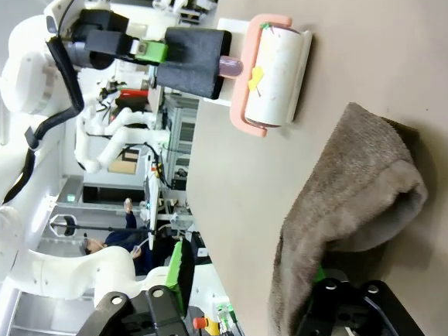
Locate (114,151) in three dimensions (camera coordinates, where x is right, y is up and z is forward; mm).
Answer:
(-807, 121, 1972)

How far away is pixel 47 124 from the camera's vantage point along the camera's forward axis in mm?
385

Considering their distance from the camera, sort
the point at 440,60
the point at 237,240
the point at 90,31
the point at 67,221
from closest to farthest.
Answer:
the point at 440,60 → the point at 90,31 → the point at 237,240 → the point at 67,221

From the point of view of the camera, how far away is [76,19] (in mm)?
342

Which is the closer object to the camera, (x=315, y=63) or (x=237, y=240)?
(x=315, y=63)

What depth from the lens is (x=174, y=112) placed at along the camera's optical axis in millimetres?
2065

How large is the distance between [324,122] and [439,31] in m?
0.15

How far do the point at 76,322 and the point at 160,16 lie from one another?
5402 mm

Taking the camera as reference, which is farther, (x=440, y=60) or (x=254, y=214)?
(x=254, y=214)

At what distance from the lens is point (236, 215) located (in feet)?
1.51

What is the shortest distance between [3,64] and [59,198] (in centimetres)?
322.1

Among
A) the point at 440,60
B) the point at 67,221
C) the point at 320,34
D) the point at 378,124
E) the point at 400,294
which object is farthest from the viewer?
the point at 67,221

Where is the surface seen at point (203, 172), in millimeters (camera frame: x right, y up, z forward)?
(-50, -10, 675)

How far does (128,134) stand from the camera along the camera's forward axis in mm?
1973

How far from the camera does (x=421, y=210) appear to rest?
160 mm

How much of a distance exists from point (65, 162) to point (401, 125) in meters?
6.03

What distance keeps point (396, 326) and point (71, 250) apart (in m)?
4.50

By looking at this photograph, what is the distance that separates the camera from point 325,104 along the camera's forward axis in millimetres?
268

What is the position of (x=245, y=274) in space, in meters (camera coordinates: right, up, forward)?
(0.033, -0.163, 0.416)

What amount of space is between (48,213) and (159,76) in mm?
4938

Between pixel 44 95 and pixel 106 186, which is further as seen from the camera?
pixel 106 186

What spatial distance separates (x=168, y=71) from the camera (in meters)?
0.35

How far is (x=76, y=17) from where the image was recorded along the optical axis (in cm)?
33.8
